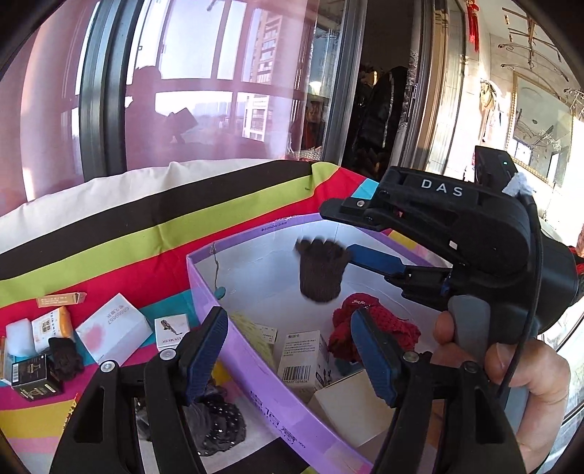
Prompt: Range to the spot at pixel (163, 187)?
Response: About 27.1 cm.

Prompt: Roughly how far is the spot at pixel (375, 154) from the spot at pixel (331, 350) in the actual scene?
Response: About 144.2 cm.

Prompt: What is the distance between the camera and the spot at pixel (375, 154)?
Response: About 132.5 cm.

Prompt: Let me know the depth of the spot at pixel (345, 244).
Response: About 34.5 cm.

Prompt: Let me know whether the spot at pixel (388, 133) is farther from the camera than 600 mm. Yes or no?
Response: Yes.

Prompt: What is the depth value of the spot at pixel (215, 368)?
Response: About 21.9 cm.

